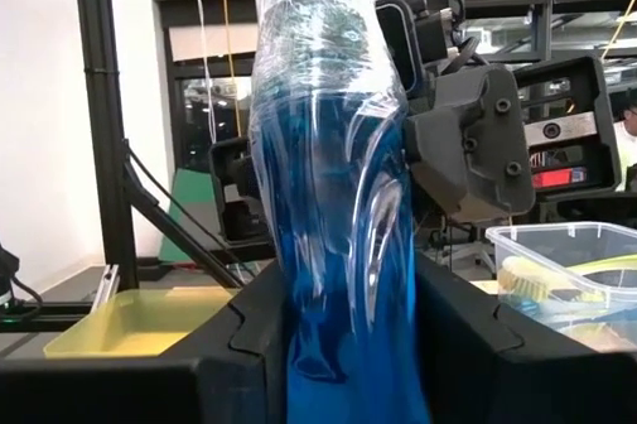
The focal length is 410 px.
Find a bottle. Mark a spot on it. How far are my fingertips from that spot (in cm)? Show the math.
Where the fingertips would meet: pixel (356, 267), depth ≈ 10.9 cm
Bottle: pixel (327, 97), depth ≈ 8.1 cm
Forward = object depth - fingertip depth = 8.1 - 10.9 = -2.8 cm
Right of the fingertips ≈ -0.8 cm
Down from the fingertips ≈ -3.8 cm
Total distance = √(forward² + right² + down²) = √((-2.8)² + (-0.8)² + (-3.8)²) = 4.8 cm
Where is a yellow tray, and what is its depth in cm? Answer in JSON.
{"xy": [145, 318], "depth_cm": 61.0}
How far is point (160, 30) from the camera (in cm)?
288.5
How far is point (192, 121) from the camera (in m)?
2.993
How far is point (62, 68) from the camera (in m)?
2.523
